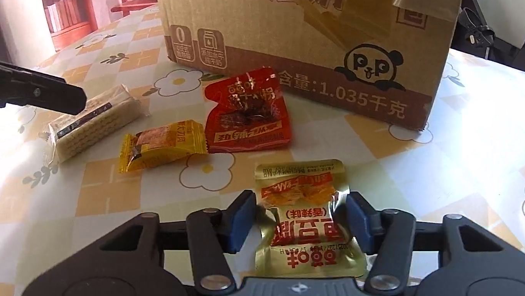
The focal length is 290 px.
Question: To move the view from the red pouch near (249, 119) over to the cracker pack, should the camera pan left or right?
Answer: Left

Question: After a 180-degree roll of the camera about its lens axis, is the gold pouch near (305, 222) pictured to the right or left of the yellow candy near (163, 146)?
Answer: Left

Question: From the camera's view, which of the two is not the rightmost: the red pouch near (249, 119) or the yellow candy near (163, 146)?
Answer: The yellow candy

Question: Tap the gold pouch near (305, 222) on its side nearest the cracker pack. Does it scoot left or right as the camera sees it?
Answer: Right

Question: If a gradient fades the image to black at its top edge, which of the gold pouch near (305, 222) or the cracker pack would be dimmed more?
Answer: The cracker pack

